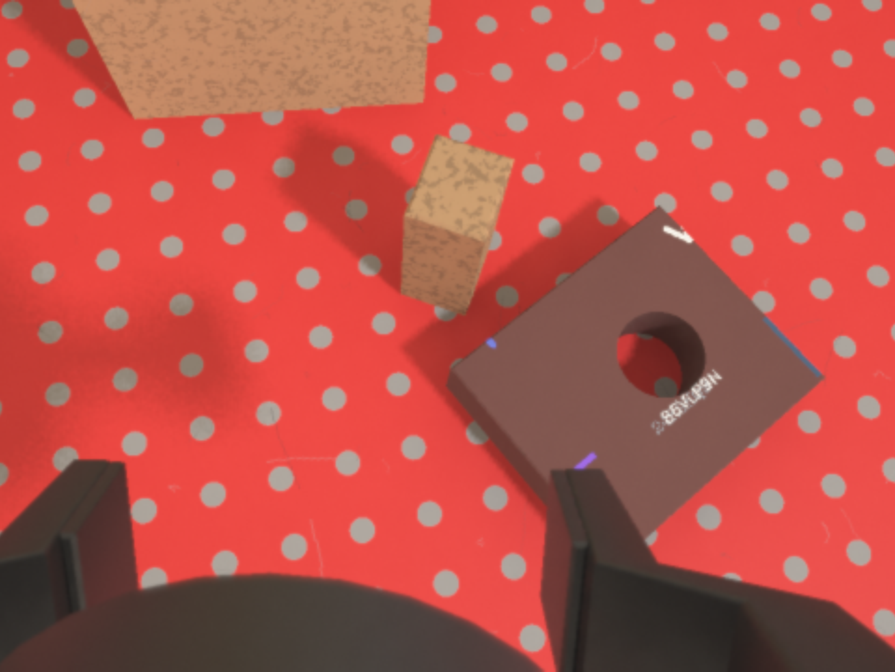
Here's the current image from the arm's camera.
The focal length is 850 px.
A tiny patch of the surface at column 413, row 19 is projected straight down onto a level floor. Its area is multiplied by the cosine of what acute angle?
90 degrees
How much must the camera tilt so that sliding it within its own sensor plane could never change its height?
18 degrees
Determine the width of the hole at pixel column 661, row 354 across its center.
2.2 centimeters
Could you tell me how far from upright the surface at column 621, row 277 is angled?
90 degrees
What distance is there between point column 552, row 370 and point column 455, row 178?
5.4 centimeters
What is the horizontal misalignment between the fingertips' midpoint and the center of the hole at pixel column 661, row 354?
8.8 centimeters
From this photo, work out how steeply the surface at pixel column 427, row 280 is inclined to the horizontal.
90 degrees
